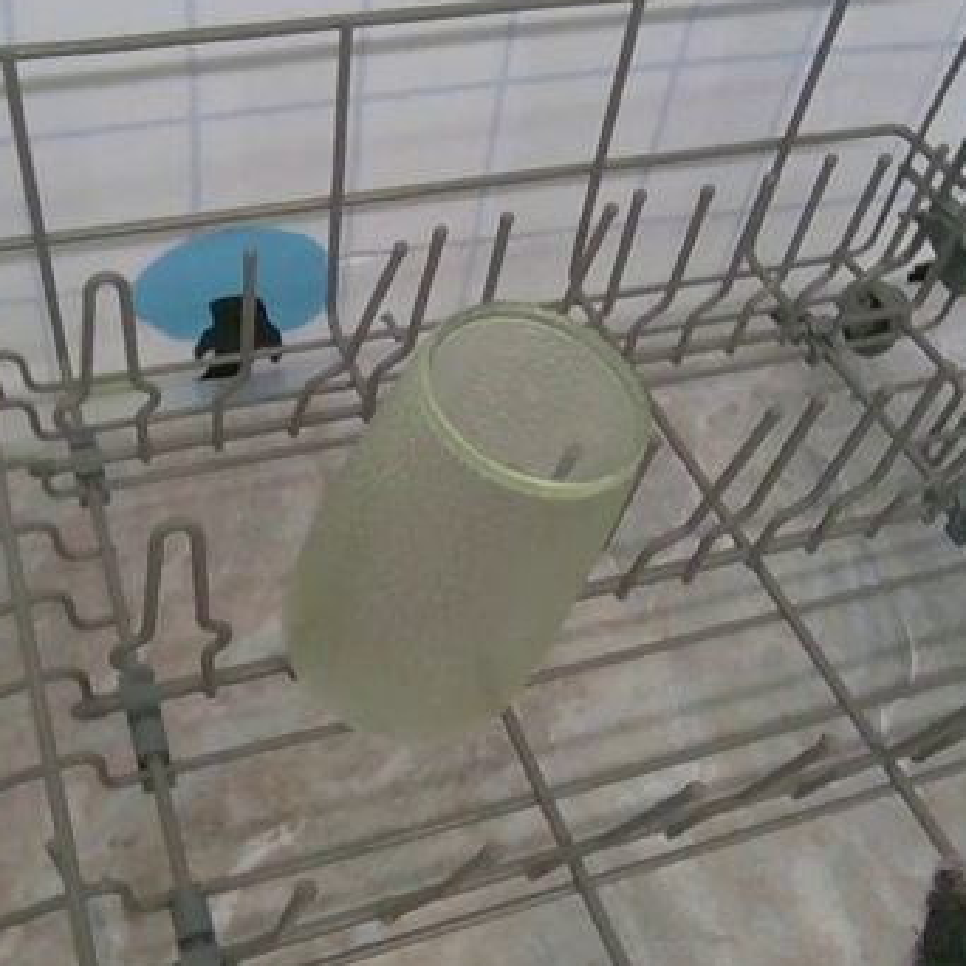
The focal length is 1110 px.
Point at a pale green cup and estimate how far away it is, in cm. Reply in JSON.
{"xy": [473, 518], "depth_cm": 25.2}
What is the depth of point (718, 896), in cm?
34.8
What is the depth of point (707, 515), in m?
0.452
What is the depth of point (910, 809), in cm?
34.1
